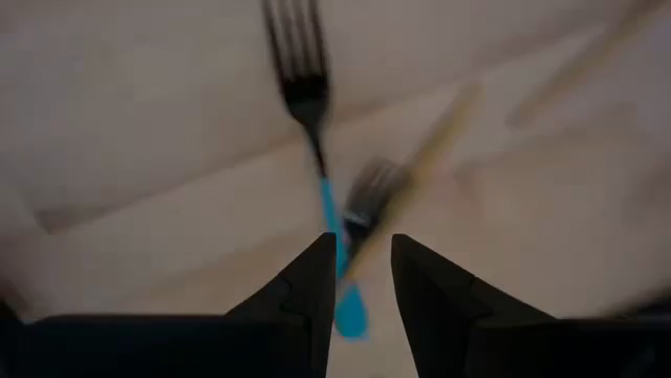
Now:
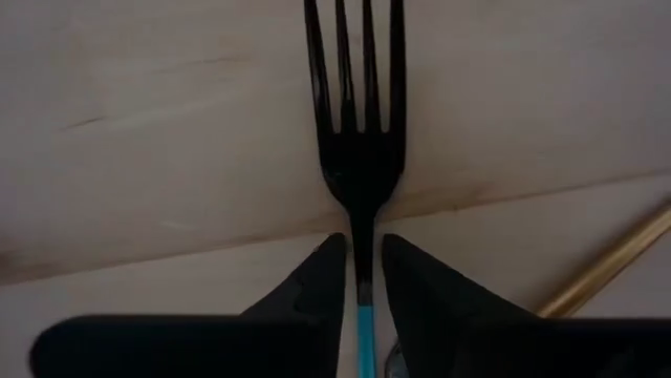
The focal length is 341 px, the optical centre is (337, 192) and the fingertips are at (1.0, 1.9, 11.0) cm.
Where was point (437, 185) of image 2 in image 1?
[352, 100]
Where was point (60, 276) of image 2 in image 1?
[102, 218]
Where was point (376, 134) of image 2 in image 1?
[314, 79]
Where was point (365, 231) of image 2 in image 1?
[314, 133]
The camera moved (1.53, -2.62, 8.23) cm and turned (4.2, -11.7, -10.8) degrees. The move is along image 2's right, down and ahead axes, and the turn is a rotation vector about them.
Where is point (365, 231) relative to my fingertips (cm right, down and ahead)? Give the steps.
Same point in image 1: (314, 133)
Lens distortion: small
With the camera's turn undone = (314, 133) rotated by (-4.2, 11.7, 10.8) degrees = (393, 161)
Shift in y = 161 − 231 = -70 px
Pixels from centre = 161 − 192 = -31 px
Depth = (focal length × move down − pixels from centre × move ahead) ÷ shift = (341 × (-2.62) − (-31) × 8.23) ÷ (-70) = (-893.42 − (-255.13)) ÷ (-70) = -638.29 ÷ (-70) = 9.1 cm
Right of the camera = (x − centre x) × depth ÷ focal length = (365 − 337) × 9.1 ÷ 341 = 0.7 cm
Down from the camera = (y − centre y) × depth ÷ focal length = (231 − 192) × 9.1 ÷ 341 = 1.0 cm
From the fingertips = (right, down, depth) − fingertips = (0.7, 1.0, 9.1) − (1.0, 1.9, 11.0) = (-0.3, -0.9, -1.9) cm
Would the fingertips close on that exact spot? maybe
